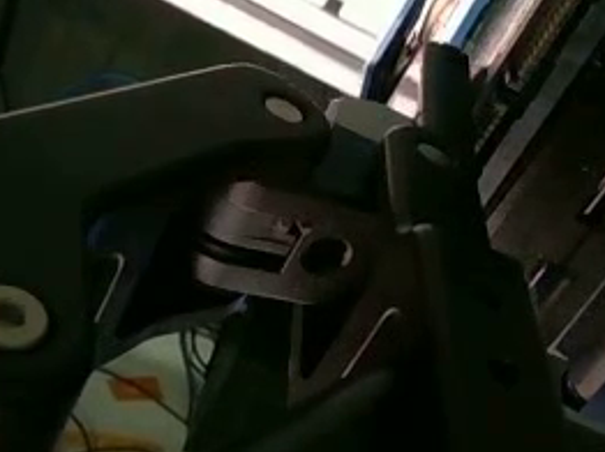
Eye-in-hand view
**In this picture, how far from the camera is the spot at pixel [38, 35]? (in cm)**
about 140.3 centimeters

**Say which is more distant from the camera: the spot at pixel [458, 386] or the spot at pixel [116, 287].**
the spot at pixel [116, 287]

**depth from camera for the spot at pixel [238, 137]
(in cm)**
about 10.4 centimeters

